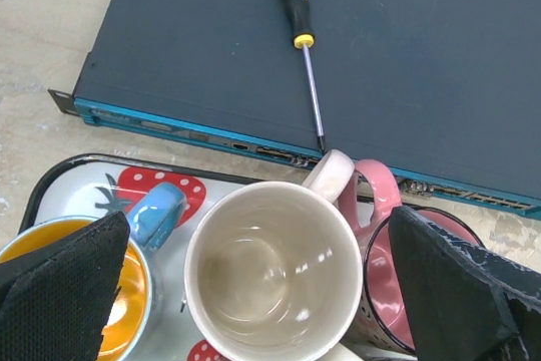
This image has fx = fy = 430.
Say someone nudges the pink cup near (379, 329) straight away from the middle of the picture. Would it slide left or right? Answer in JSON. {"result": "right"}
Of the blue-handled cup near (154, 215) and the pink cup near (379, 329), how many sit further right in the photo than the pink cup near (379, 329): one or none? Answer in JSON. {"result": "none"}
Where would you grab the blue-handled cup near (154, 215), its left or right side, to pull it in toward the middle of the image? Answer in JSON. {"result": "right"}
